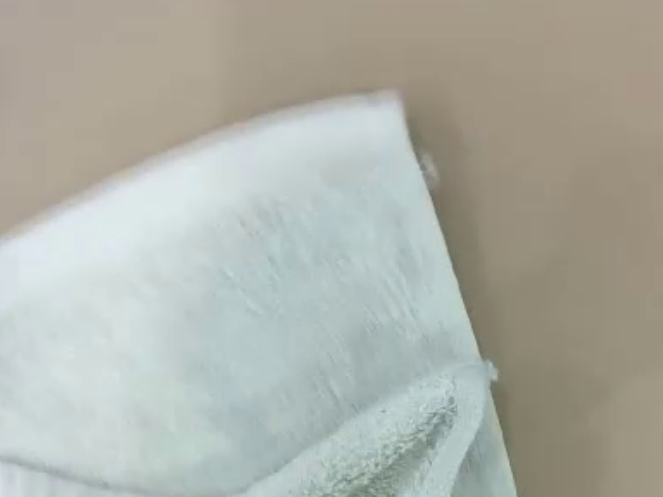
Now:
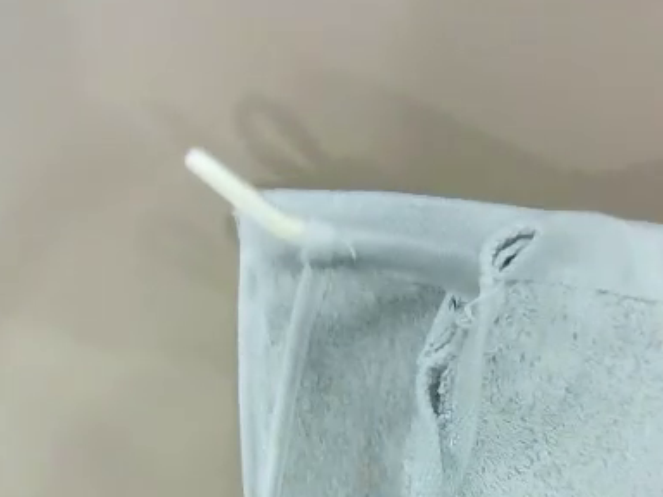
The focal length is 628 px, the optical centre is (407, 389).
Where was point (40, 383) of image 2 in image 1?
out of view
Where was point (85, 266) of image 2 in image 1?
out of view
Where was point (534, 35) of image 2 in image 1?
out of view
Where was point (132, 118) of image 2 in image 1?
out of view
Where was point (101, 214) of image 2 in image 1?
out of view
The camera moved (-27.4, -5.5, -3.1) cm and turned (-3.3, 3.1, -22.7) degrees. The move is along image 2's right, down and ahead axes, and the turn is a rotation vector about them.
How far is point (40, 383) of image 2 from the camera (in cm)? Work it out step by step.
In image 1: out of view, so can't triangulate
Estimated depth ≈ 19.7 cm
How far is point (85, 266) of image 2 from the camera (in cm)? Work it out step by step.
In image 1: out of view, so can't triangulate
Estimated depth ≈ 18.3 cm
